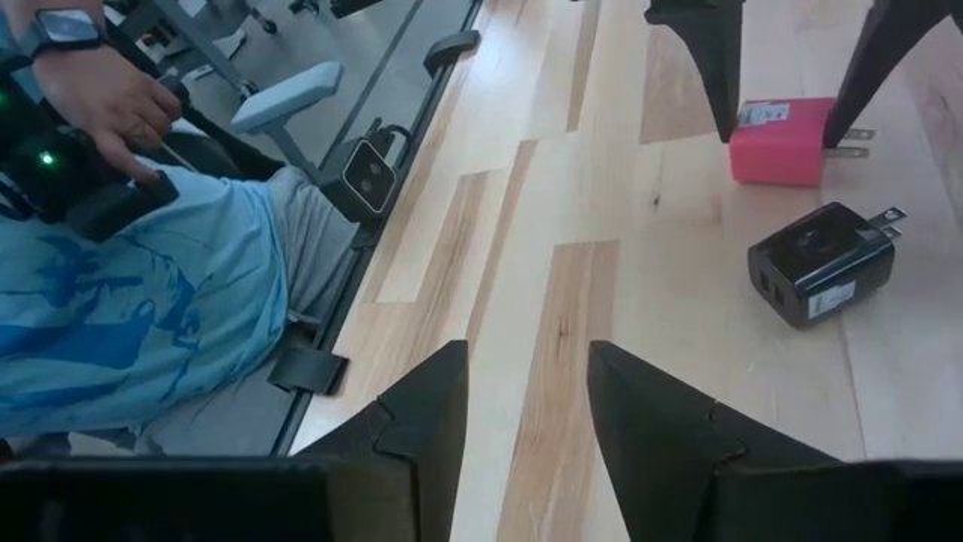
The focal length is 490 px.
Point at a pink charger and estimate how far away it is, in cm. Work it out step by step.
Position in the image: (777, 136)
Edges: (782, 100), (782, 184)
Apparent size = 184 - 100 = 84 px
Real size ≈ 4.0 cm
Distance from the camera = focal length × real size / apparent size = 490 × 4.0 / 84 = 23.3 cm
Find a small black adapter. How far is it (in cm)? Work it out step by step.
Position in the image: (820, 264)
Edges: (810, 213), (856, 298)
Apparent size = √((856 - 810)² + (298 - 213)²) = 97 px
Real size ≈ 3.7 cm
Distance from the camera = focal length × real size / apparent size = 490 × 3.7 / 97 = 18.7 cm
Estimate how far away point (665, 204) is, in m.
0.27
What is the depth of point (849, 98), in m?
0.20
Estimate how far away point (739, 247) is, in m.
0.24
